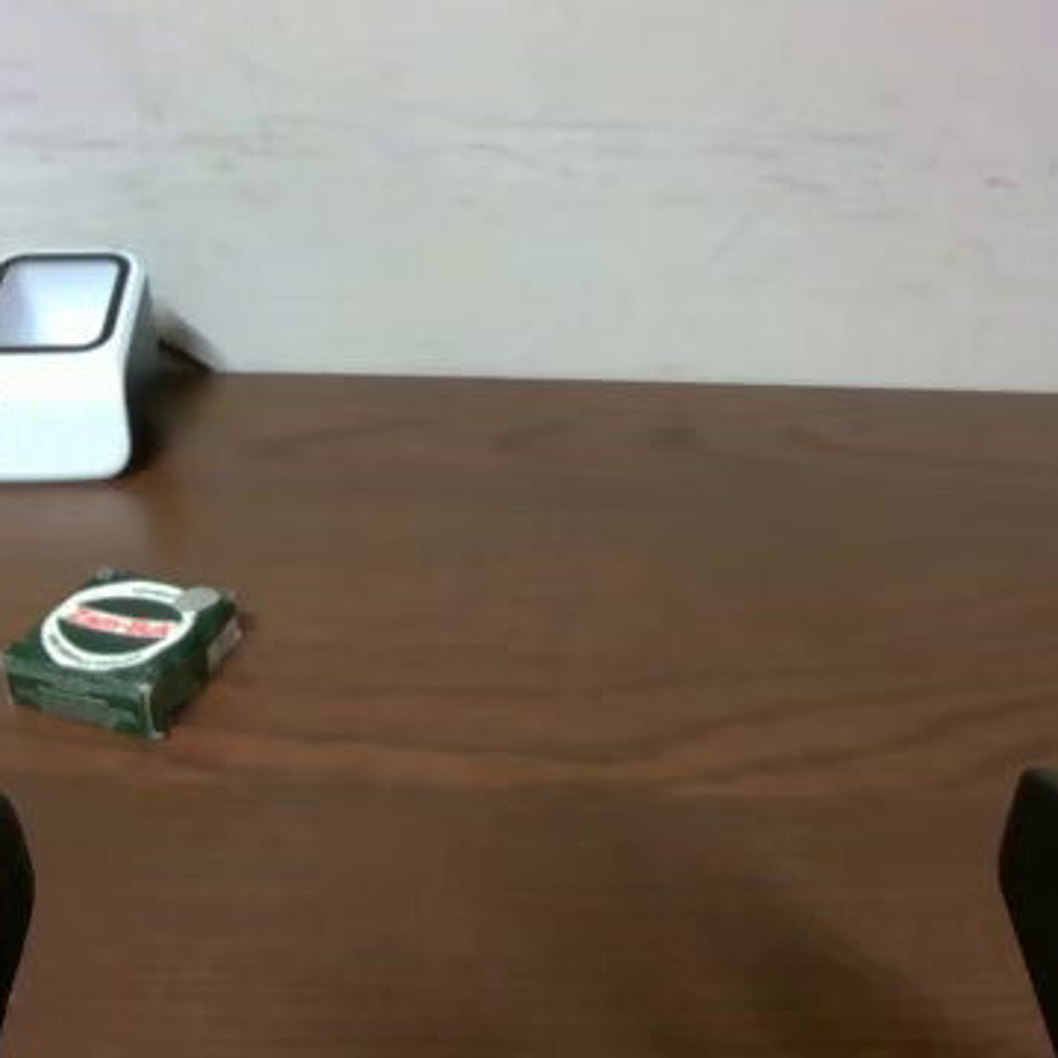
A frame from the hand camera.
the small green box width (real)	6.7 cm
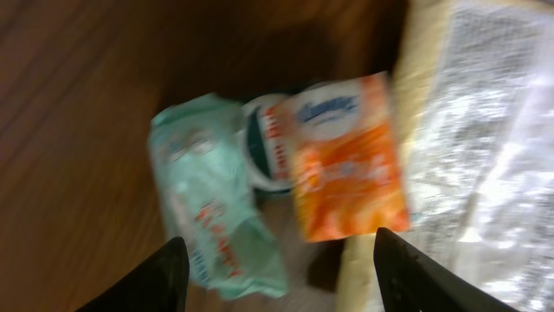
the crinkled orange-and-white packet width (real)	4.8 cm
